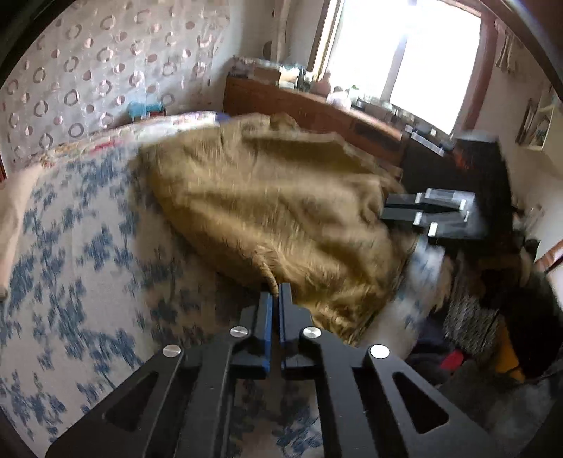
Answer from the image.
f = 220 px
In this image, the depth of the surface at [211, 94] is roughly 1.802 meters.
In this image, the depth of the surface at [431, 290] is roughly 0.201 meters.
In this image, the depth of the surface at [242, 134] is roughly 0.311 meters.
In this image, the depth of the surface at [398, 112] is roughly 1.232 meters.
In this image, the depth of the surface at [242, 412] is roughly 0.099 meters.
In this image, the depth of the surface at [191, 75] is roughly 1.501 meters.
